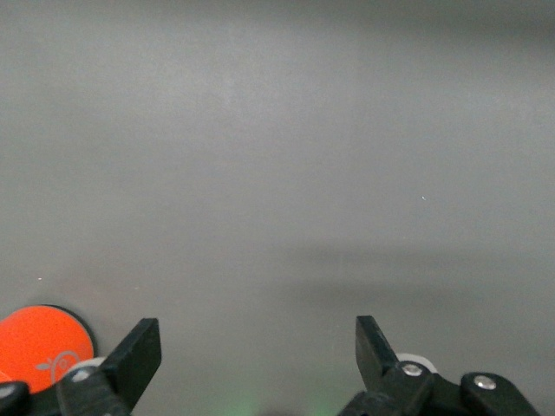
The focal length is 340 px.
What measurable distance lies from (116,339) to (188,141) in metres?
0.405

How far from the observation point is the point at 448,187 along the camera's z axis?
57.9cm

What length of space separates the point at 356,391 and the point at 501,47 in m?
0.660

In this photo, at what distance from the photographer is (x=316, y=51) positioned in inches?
21.55

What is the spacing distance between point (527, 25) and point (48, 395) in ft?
2.384

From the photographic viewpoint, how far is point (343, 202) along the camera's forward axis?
23.15 inches

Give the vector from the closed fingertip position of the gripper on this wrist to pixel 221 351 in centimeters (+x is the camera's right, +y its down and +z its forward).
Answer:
(-10.2, 20.6, 47.8)

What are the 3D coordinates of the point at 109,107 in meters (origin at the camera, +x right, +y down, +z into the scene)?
(-0.291, -0.179, 0.570)

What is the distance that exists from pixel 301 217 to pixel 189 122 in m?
0.252

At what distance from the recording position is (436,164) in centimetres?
57.3

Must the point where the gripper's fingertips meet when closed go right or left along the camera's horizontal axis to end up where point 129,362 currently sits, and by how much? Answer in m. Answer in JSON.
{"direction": "left", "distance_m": 0.044}

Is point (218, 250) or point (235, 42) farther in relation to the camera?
point (218, 250)

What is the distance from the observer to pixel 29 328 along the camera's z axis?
0.600 meters

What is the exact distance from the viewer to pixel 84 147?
1.912 feet

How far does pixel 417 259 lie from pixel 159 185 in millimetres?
478

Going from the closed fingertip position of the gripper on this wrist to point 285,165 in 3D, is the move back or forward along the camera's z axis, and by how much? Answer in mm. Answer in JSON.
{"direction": "forward", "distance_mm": 416}

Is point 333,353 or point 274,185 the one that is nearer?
point 274,185

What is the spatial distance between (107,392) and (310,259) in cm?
52.8

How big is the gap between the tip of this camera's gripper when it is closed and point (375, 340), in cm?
6.1

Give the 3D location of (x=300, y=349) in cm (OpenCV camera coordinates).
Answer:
(3.9, 26.3, 63.8)

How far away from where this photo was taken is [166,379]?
656mm

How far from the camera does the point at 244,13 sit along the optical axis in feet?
1.772

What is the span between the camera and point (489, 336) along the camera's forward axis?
62.4 cm

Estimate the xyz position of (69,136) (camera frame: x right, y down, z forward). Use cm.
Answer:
(-36.6, -13.1, 58.0)

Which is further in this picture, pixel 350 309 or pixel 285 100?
pixel 350 309
